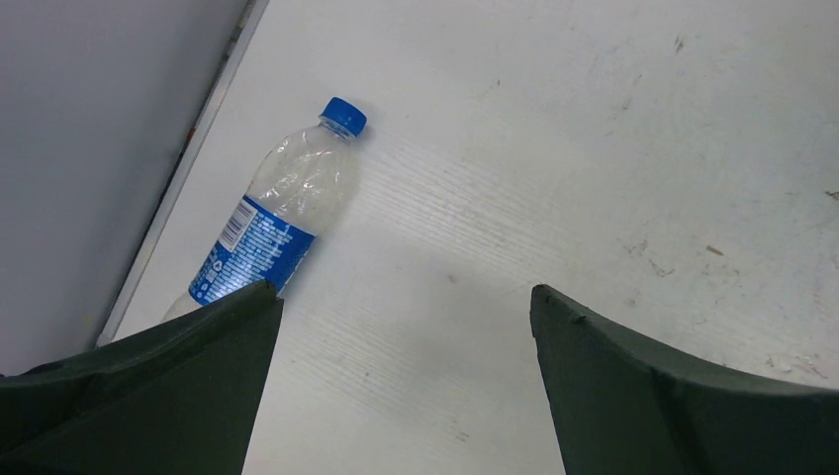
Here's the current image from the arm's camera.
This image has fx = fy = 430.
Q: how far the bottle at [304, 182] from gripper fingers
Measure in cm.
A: 19.9 cm.
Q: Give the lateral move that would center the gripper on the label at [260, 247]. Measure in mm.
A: 99 mm to the left.
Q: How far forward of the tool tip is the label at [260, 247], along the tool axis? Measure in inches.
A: 3.7 in.
